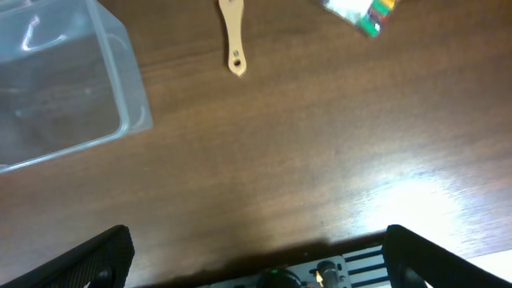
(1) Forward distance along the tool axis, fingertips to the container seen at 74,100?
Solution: It's 0.315 meters.
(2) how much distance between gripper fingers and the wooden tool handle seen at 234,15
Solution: The fingertips are 0.344 meters from the wooden tool handle seen at 234,15.
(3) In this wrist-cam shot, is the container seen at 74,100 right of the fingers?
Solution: No.
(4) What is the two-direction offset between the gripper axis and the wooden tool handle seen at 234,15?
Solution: To line the gripper up with the wooden tool handle seen at 234,15 in its own frame, it should move 0.030 meters left and 0.084 meters up.
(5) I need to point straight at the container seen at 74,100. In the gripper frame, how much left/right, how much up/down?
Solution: To line the gripper up with the container seen at 74,100 in its own frame, it should move 0.280 meters left and 0.034 meters down.
